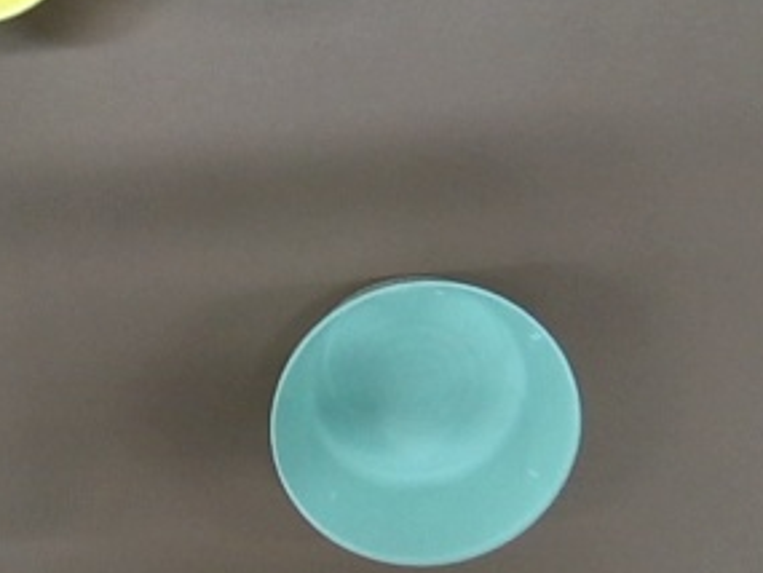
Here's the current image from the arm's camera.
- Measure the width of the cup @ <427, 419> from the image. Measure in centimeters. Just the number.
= 12.8
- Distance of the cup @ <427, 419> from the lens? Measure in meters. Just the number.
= 0.458
